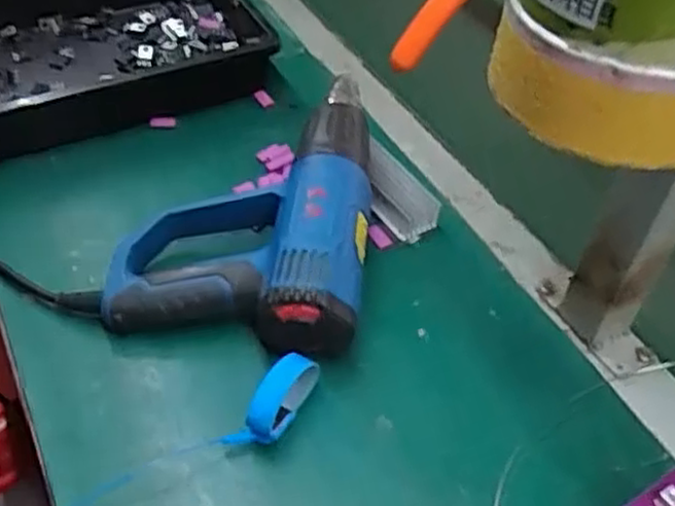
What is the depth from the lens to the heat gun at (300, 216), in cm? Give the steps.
Edge pixels: (341, 75), (341, 357)
Physical size parallel to the image plane ≈ 23.6 cm
Apparent size = 357 - 75 = 282 px
Focal length ≈ 770 px
Depth = focal length × physical size / apparent size = 770 × 23.6 / 282 = 64.4 cm
